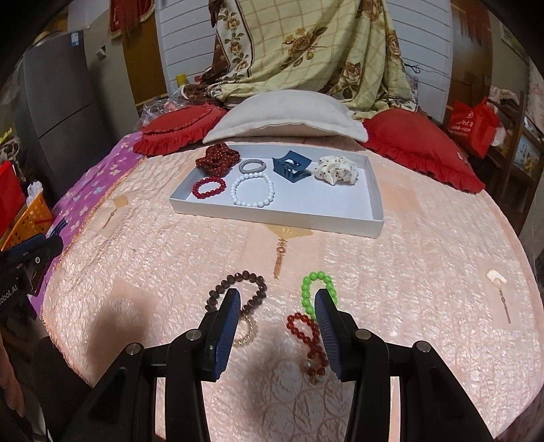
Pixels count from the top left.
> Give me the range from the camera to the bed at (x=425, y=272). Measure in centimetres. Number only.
22.9
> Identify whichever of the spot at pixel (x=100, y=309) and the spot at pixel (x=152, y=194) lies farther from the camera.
spot at pixel (x=152, y=194)
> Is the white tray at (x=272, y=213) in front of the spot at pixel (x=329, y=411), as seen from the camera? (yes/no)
No.
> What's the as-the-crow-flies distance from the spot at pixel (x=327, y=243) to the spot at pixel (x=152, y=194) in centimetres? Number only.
36.4
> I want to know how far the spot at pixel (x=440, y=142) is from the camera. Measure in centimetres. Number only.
37.1
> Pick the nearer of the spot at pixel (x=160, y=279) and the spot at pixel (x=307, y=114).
spot at pixel (x=160, y=279)
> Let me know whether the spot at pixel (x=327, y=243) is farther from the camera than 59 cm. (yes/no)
No.
